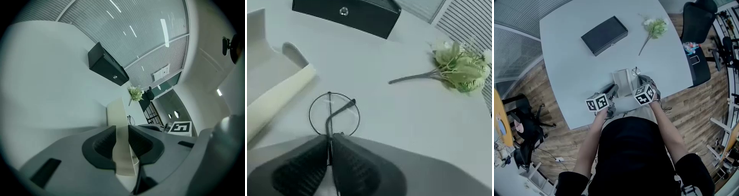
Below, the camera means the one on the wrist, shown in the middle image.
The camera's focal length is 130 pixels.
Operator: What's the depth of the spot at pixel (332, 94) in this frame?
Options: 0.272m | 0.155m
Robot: 0.155m
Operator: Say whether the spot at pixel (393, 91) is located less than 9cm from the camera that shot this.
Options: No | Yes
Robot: No
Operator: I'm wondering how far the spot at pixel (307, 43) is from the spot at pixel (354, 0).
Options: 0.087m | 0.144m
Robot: 0.144m
